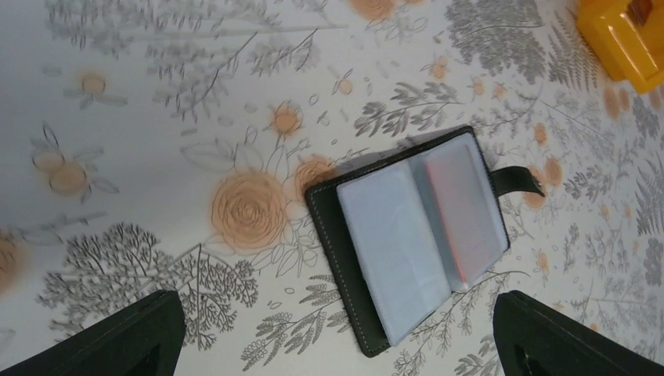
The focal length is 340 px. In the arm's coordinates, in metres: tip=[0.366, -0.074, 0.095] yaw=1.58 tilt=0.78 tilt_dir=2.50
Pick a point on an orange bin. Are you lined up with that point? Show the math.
Orange bin: pixel (626, 42)
Going straight down, the gripper lands at: (252, 280)
Error right in the picture ≈ 0.386 m
Error up in the picture ≈ 0.222 m
Picture right, in the arm's axes = (cos(yaw), sin(yaw)) = (cos(1.58), sin(1.58)) = (-0.009, 1.000)
Picture up, in the arm's axes = (-sin(yaw), cos(yaw)) = (-1.000, -0.009)
Move = error right × picture right + error up × picture up = 0.386 × (-0.009, 1.000) + 0.222 × (-1.000, -0.009) = (-0.225, 0.384) m
New position = tip + move = (0.366, -0.074) + (-0.225, 0.384) = (0.141, 0.310) m
Length of the move = √((-0.225)² + 0.384²) = 0.445 m
Lined up (within 0.02 m)? 0.445 ≥ 0.02, so no
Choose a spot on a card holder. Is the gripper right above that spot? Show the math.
Card holder: pixel (510, 179)
Going straight down, the gripper lands at: (252, 280)
Error right in the picture ≈ 0.201 m
Error up in the picture ≈ 0.064 m
Picture right, in the arm's axes = (cos(yaw), sin(yaw)) = (cos(1.58), sin(1.58)) = (-0.009, 1.000)
Picture up, in the arm's axes = (-sin(yaw), cos(yaw)) = (-1.000, -0.009)
Move = error right × picture right + error up × picture up = 0.201 × (-0.009, 1.000) + 0.064 × (-1.000, -0.009) = (-0.066, 0.200) m
New position = tip + move = (0.366, -0.074) + (-0.066, 0.200) = (0.300, 0.126) m
Length of the move = √((-0.066)² + 0.200²) = 0.211 m
Lined up (within 0.02 m)? 0.211 ≥ 0.02, so no
